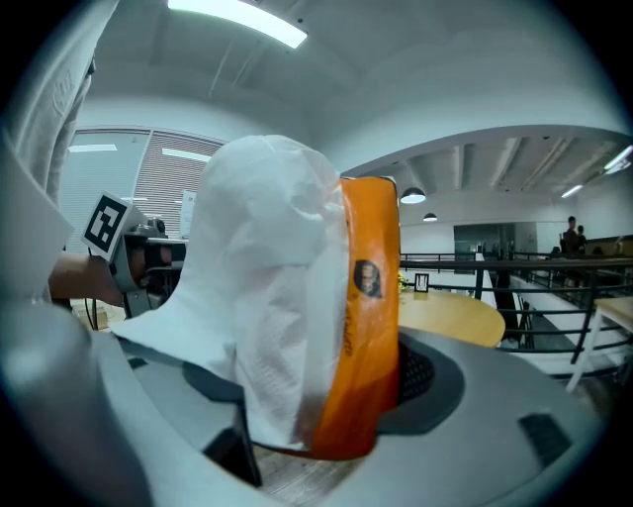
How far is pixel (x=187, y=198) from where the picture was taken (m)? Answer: 1.136m.
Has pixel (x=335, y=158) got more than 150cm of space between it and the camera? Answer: Yep.
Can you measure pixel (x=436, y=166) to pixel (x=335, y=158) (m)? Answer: 3.801m.
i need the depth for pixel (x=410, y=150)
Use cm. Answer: 116.0cm.
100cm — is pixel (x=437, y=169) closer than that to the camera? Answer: Nope.
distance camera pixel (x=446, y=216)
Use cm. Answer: 444.3cm.
